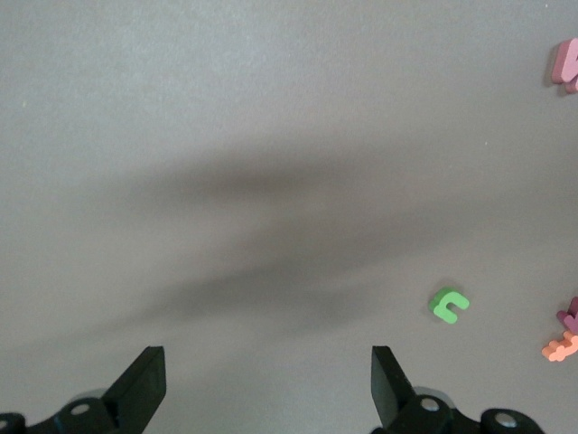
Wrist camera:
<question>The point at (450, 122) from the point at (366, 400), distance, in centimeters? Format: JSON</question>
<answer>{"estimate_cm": 22.1}</answer>
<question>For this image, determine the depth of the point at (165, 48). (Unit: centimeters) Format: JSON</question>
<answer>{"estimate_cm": 18.9}</answer>
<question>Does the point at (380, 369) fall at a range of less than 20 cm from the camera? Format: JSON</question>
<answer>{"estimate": true}</answer>
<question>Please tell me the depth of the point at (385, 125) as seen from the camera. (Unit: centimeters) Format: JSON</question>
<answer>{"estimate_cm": 22.2}</answer>
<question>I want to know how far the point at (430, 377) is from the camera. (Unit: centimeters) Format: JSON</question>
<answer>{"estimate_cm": 28.6}</answer>
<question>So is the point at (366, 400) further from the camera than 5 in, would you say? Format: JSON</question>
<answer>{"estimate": true}</answer>
